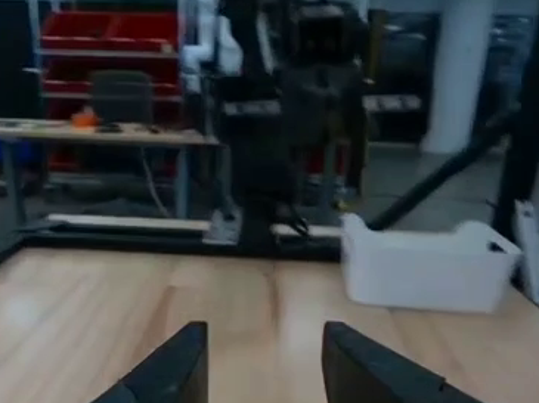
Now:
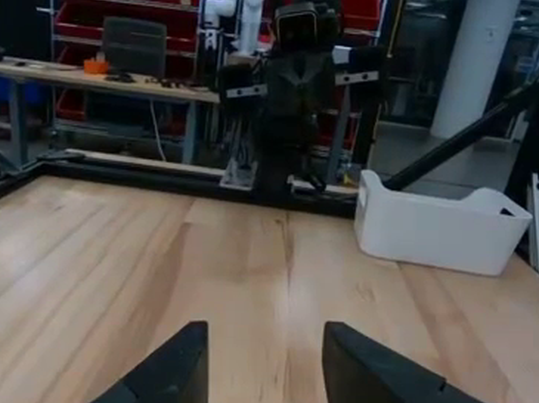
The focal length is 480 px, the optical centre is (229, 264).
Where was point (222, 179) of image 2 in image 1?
[205, 234]
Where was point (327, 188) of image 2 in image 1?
[312, 232]
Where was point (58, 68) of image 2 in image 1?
[48, 125]
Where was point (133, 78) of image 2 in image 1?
[122, 128]
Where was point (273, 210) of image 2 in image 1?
[260, 261]
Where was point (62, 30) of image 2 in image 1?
[50, 87]
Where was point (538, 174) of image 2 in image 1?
[522, 201]
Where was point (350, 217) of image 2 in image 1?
[337, 263]
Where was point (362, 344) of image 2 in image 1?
on the gripper
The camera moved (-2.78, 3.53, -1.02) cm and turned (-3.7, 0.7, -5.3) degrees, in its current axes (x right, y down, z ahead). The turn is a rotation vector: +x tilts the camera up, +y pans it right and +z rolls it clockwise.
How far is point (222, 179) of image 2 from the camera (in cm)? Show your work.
Match in image 1: (205, 234)
Lens distortion: small
With the camera's turn undone = (205, 234) rotated by (3.7, -0.7, 5.3) degrees = (203, 200)
Parallax in y = 200 - 179 = 21 px
Pixels from centre = 200 - 264 = -64 px
Depth = (focal length × move down - pixels from centre × move ahead) / parallax = (480 × 3.53 - (-64) × (-1.02)) / 21 = (1694.4 - 65.28) / 21 = 1629.12 / 21 = 77.6 cm
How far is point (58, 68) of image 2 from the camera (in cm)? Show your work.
Match in image 1: (48, 125)
Lens distortion: small
With the camera's turn undone = (48, 125) rotated by (3.7, -0.7, 5.3) degrees = (53, 73)
Parallax in x = 53 - 58 = -5 px, too small to triangulate
Depth by eye ≈ 301.2 cm
